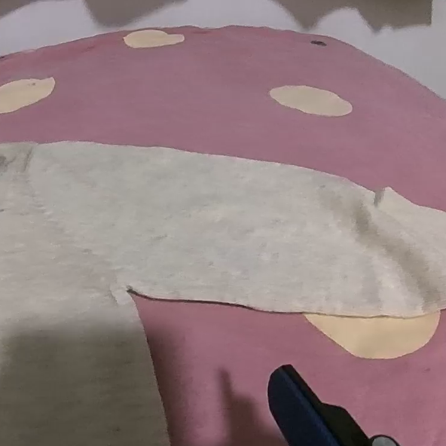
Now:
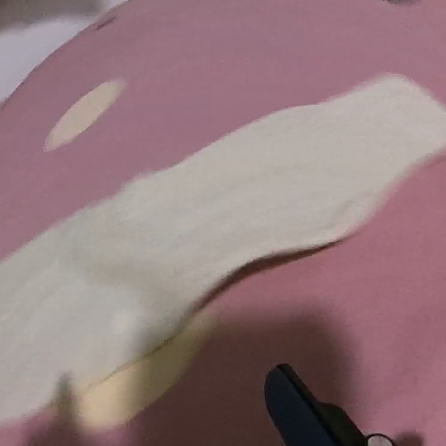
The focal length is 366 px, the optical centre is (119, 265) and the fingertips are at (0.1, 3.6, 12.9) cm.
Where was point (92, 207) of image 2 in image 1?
[350, 183]
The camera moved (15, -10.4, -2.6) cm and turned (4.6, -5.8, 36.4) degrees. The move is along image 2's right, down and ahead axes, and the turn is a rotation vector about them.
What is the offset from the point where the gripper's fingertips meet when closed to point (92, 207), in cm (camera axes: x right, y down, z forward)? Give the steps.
In image 1: (350, 183)
Lens distortion: too large to triangulate
Estimated depth ≈ 26.6 cm
Right of the camera = (x - centre x) * depth / focal length = (92 - 119) * 26.6 / 366 = -2.0 cm
Down from the camera = (y - centre y) * depth / focal length = (207 - 265) * 26.6 / 366 = -4.2 cm
Offset = (right, down, depth) - fingertips = (-2.0, -4.2, 26.6) - (0.1, 3.6, 12.9) = (-2.1, -7.8, 13.7) cm
Is that point where the fingertips would close? no
